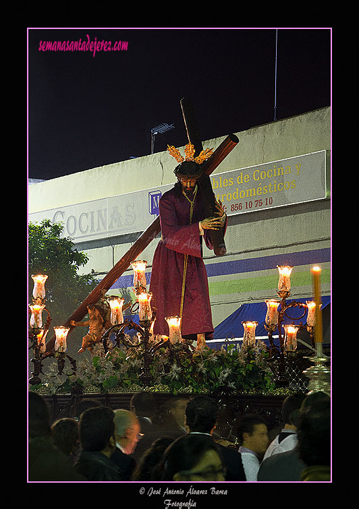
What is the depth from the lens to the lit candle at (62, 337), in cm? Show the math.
Edges: (61, 325), (61, 352)
Real size across the line of sight ≈ 30.2 cm
Size in pixels = 352 - 325 = 27 px
Focal length ≈ 1580 px
Depth = focal length × real size / size in pixels = 1580 × 30.2 / 27 = 1767.3 cm
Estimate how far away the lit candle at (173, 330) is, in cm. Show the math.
Edges: (171, 316), (176, 343)
Real size across the line of sight ≈ 29.0 cm
Size in pixels = √((176 - 171)² + (343 - 316)²) = 27 px
Depth = focal length × real size / size in pixels = 1580 × 29.0 / 27 = 1697.0 cm
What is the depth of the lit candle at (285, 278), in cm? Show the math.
Edges: (285, 265), (285, 292)
Real size across the line of sight ≈ 29.8 cm
Size in pixels = 292 - 265 = 27 px
Depth = focal length × real size / size in pixels = 1580 × 29.8 / 27 = 1743.9 cm
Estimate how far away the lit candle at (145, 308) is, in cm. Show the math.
Edges: (144, 292), (145, 320)
Real size across the line of sight ≈ 28.8 cm
Size in pixels = √((145 - 144)² + (320 - 292)²) = 28 px
Depth = focal length × real size / size in pixels = 1580 × 28.8 / 28 = 1625.1 cm
